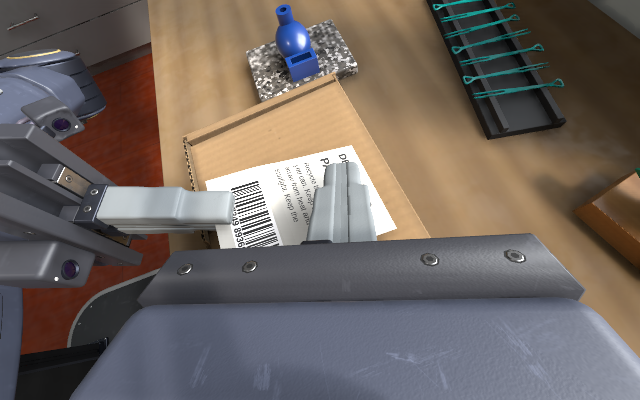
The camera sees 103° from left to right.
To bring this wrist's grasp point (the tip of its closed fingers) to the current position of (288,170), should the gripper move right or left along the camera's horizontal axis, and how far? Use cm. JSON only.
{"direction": "left", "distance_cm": 3.8}

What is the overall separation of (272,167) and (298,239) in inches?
2.29

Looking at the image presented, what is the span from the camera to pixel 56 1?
126.6 cm

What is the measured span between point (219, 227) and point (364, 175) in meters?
0.109

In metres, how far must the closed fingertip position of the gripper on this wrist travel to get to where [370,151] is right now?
0.053

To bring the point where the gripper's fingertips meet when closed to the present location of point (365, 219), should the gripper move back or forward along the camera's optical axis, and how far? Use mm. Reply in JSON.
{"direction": "back", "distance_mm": 57}

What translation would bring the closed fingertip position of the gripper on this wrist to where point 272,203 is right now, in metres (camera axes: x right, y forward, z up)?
(-0.047, 0.010, -0.017)

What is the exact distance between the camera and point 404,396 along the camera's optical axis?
1.71 inches

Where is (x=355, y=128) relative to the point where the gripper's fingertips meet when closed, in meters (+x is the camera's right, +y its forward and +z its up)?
(0.015, 0.050, 0.045)

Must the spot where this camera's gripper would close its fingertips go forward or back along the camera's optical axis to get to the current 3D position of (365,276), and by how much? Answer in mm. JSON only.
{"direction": "back", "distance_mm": 96}

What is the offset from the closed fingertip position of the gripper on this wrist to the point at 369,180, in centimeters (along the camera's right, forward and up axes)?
(2.3, 3.0, 0.0)

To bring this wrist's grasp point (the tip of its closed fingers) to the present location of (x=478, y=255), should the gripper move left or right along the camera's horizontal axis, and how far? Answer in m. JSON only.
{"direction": "right", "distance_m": 0.027}

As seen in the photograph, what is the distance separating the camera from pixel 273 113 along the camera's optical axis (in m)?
0.235

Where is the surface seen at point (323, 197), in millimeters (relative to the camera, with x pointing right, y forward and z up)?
(2, 125, 1)

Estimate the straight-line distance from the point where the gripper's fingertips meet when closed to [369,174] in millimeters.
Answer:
41

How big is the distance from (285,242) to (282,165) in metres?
0.060

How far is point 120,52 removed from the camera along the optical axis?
1545 millimetres

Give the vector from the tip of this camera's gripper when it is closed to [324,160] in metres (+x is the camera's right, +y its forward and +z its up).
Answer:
(-0.011, 0.034, 0.015)

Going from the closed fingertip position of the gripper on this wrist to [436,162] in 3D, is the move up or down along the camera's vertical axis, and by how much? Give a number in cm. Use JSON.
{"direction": "up", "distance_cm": 2.5}

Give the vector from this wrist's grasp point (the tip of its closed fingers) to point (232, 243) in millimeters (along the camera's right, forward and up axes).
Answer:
(-69, -4, -42)
